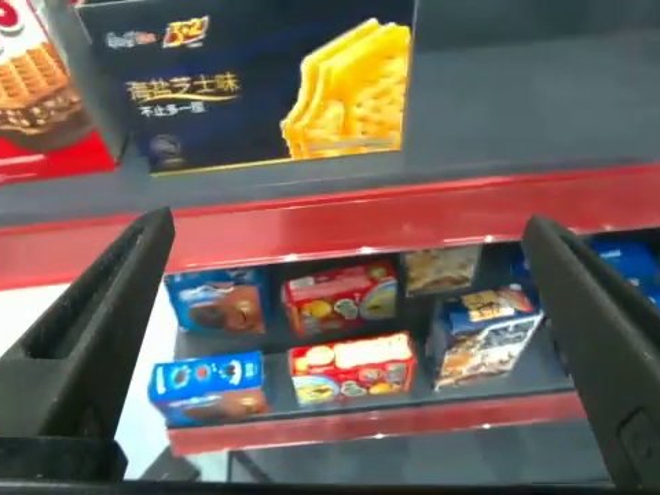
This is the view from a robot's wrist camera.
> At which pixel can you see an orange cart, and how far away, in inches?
Not in this picture
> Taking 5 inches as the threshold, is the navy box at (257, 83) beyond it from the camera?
Yep
